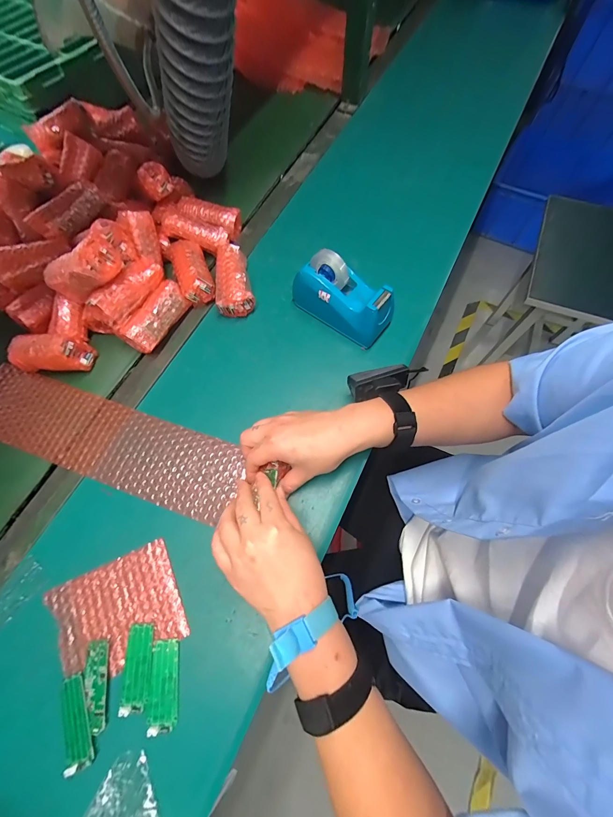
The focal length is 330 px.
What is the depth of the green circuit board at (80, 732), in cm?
31.3
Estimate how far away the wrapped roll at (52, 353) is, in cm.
43.7
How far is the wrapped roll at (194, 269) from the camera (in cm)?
49.0
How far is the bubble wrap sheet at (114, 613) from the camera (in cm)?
34.9
